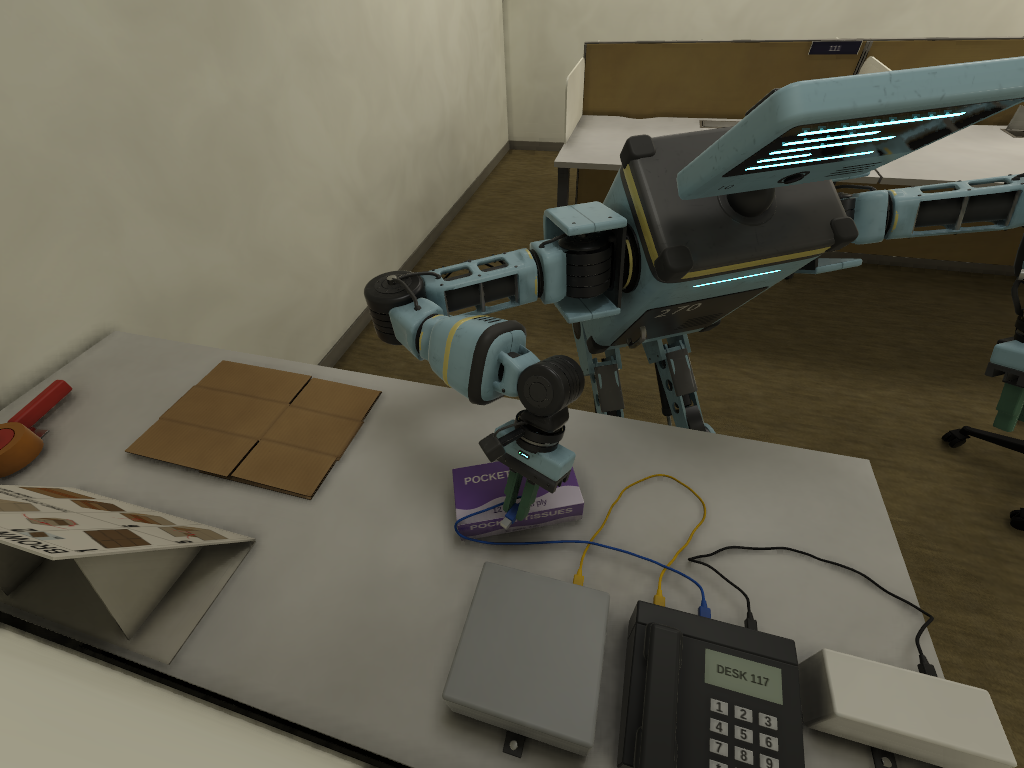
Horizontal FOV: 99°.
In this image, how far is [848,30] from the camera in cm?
321.4

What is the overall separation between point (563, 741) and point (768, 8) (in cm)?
457.3

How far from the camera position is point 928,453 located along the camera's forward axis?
1.697 meters

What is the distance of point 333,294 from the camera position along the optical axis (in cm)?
213.6

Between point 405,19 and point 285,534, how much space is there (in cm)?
272.1

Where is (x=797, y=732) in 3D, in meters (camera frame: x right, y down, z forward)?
(0.320, 0.391, 0.495)

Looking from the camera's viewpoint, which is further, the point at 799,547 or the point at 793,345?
the point at 793,345

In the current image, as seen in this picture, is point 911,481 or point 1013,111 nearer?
point 911,481

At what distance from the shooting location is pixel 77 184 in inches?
43.46

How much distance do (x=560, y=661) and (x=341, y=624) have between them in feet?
1.106

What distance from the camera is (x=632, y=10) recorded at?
345.3 cm

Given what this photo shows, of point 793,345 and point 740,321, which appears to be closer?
point 793,345

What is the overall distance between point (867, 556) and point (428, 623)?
0.691 m

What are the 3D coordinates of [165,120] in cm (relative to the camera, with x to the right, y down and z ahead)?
(-100.4, -76.4, 127.9)

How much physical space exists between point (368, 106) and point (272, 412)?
1.880 metres

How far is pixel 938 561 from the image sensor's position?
1.412 m

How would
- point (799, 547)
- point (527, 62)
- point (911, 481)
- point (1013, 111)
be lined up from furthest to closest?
point (527, 62) > point (1013, 111) > point (911, 481) > point (799, 547)

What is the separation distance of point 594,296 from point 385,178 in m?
2.057

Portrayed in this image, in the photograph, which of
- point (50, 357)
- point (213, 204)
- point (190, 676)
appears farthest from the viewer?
point (213, 204)

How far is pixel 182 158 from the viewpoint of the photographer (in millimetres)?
1342

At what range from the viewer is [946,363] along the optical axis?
2034 millimetres

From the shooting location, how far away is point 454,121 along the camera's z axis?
312.3cm

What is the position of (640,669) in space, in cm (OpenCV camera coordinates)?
(15.7, 35.0, 54.1)
